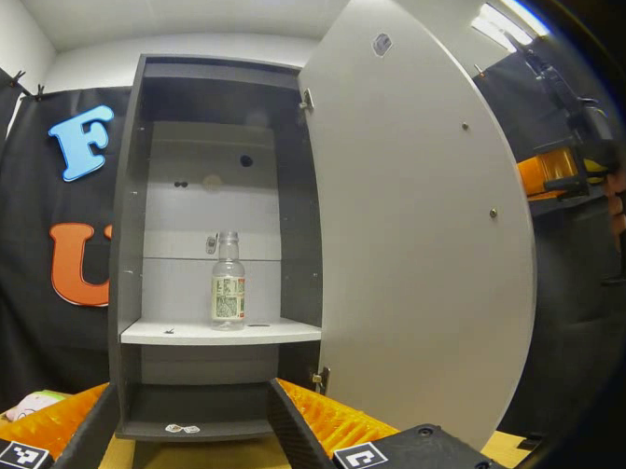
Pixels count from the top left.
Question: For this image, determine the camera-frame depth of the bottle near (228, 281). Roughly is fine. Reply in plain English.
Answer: The depth is 49cm.

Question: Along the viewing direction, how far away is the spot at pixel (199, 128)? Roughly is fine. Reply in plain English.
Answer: Its depth is about 73cm.

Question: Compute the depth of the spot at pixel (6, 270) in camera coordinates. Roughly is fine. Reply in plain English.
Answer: 53cm or so.

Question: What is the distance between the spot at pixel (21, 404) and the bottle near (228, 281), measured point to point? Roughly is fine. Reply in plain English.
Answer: Around 54cm.

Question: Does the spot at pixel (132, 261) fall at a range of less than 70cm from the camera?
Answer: yes

